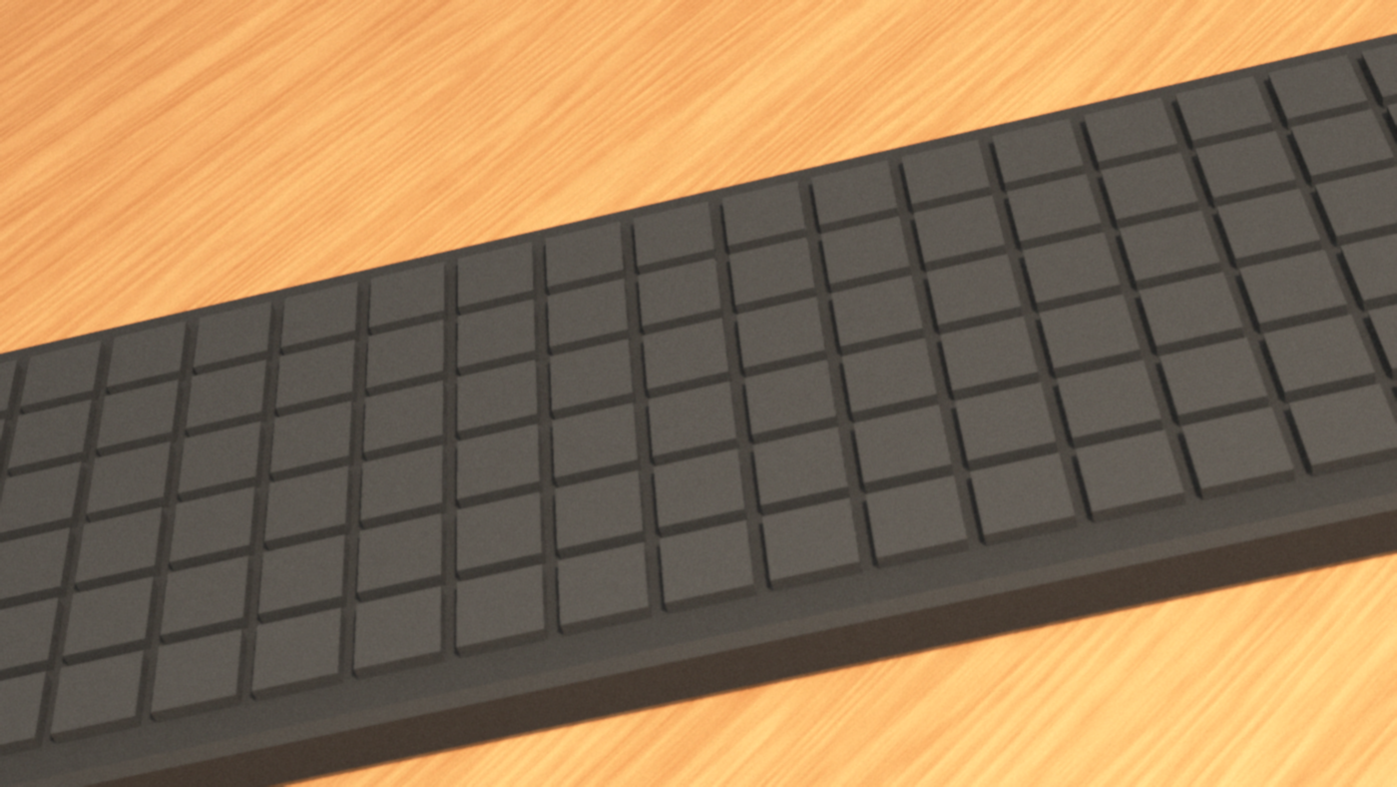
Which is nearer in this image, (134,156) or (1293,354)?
(1293,354)

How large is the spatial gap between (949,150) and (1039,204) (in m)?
0.03

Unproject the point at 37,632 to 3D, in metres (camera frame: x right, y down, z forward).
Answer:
(-0.124, 0.045, 0.476)

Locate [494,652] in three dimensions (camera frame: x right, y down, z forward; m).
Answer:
(-0.036, 0.046, 0.449)

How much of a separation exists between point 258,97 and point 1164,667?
297 mm

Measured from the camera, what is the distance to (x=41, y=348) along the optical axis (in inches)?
21.55

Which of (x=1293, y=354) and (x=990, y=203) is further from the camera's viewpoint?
(x=990, y=203)

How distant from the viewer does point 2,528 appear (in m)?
0.50

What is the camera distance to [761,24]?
0.60 metres

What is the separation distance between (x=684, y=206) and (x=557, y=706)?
5.08 inches

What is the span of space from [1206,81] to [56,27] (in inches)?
12.50

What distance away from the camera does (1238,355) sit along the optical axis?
0.46m

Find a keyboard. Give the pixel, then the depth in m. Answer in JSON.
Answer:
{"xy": [711, 438], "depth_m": 0.473}

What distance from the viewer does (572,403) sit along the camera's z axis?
1.605ft

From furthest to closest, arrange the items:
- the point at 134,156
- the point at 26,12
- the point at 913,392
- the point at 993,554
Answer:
the point at 26,12, the point at 134,156, the point at 913,392, the point at 993,554

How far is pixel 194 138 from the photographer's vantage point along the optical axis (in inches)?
24.42

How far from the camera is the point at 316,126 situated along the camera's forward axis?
0.61 meters

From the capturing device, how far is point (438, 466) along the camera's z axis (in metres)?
0.48
